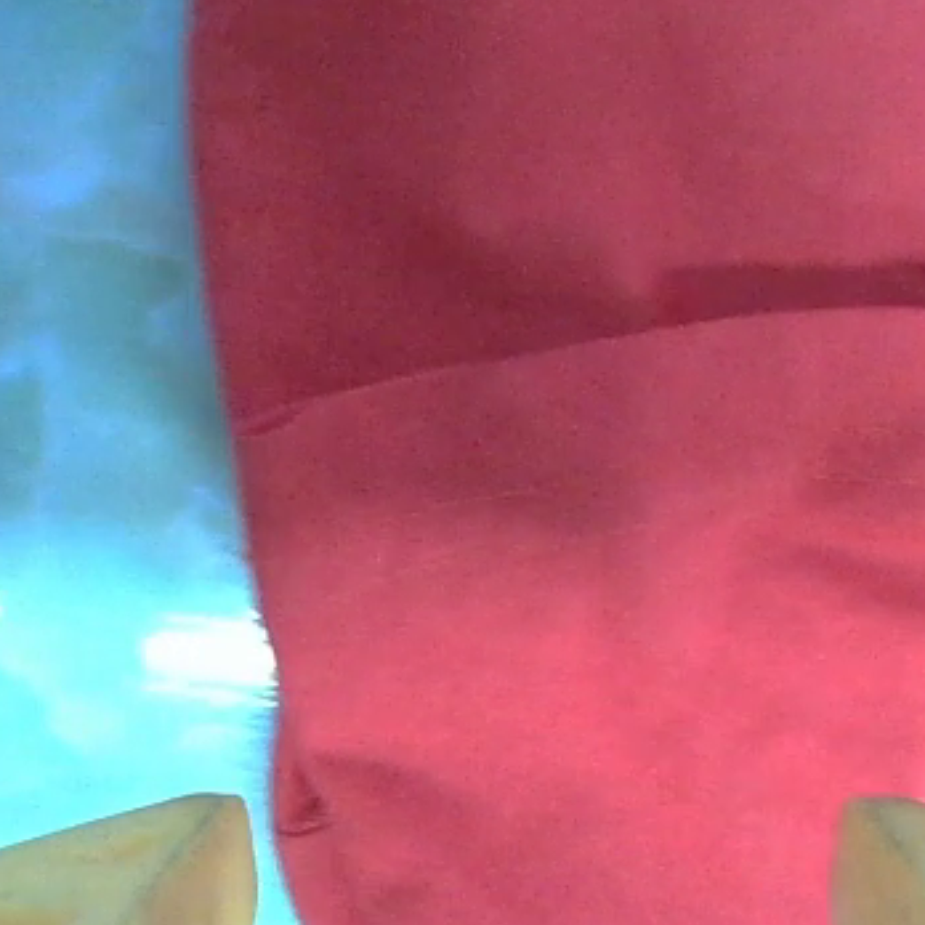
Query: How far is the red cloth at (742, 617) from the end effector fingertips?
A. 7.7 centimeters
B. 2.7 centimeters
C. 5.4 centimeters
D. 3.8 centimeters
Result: C
